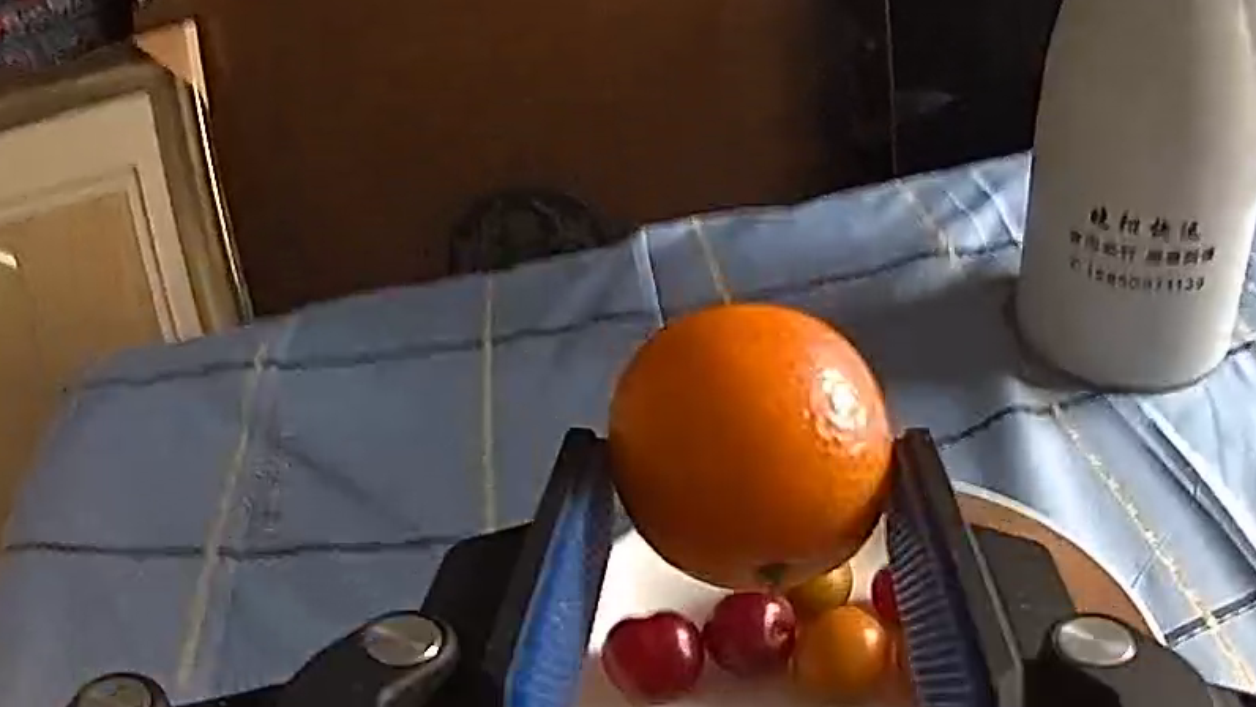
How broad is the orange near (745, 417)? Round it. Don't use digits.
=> Three centimetres.
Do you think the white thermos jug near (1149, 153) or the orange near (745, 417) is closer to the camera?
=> The orange.
